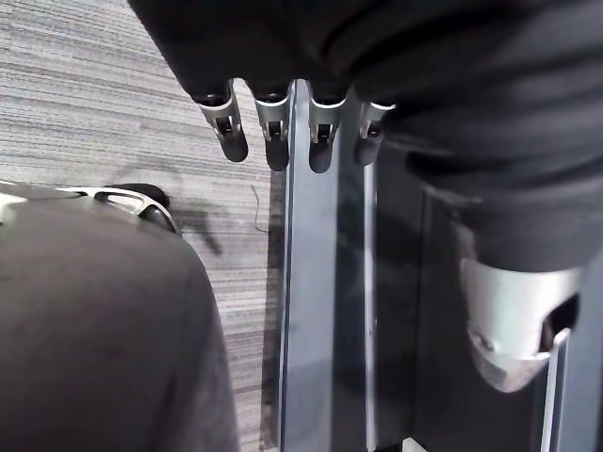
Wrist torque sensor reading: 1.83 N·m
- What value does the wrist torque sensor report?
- The wrist torque sensor reports 1.83 N·m.
- Estimate depth: the spot at pixel (x=132, y=114). Report lengths in millimetres. Format: JSON
- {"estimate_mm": 540}
- the depth at the spot at pixel (x=243, y=298), in millimetres? Format: JSON
- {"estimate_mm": 643}
- Depth of the spot at pixel (x=559, y=33) from the viewer, in millimetres? Format: JSON
- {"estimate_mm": 42}
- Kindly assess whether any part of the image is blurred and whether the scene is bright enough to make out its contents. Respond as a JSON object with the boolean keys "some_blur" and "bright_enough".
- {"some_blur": true, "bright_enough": true}
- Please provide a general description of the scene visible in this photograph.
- A robotic hand with black covering and metallic, dark-tipped fingers extends into the view from the top and right. Beneath it are dark, smooth panels with pale edges, beside a floor with fine streaks. A large, dark rounded form occupies the lower left, with a pale frame-like part partly visible behind it.
- Is the gap between the camera and the grey floor located at (x=93, y=93) smaller than 300 mm? Format: JSON
- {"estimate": false}
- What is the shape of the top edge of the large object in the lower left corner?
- Rounded, curving downward at the right
